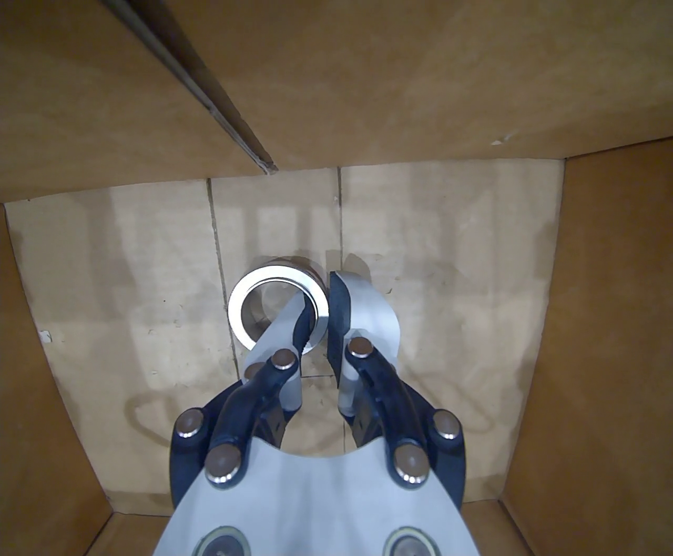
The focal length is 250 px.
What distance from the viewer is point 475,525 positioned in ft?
0.54

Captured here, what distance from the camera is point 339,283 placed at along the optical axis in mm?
113

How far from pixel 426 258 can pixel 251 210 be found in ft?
0.32

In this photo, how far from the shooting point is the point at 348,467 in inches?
2.29

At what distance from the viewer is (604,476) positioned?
109 millimetres

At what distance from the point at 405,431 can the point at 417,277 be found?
0.304 ft

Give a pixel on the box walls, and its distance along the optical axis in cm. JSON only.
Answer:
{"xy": [604, 317], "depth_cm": 11.4}

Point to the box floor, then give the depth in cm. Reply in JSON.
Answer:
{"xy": [447, 253], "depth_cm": 14.0}

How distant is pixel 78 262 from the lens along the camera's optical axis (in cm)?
13.3

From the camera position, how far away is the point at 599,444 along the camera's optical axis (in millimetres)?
114

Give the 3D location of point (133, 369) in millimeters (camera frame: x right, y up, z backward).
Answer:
(-117, -52, -148)

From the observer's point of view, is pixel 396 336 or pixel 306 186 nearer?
pixel 396 336

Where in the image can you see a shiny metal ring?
[242,295]

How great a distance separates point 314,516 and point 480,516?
0.639ft

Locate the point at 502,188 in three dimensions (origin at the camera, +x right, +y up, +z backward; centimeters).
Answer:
(9.0, 4.9, -13.3)

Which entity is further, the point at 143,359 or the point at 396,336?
the point at 143,359

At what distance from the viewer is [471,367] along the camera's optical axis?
155 millimetres

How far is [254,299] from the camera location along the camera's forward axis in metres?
0.14

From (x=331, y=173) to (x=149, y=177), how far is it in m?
0.09
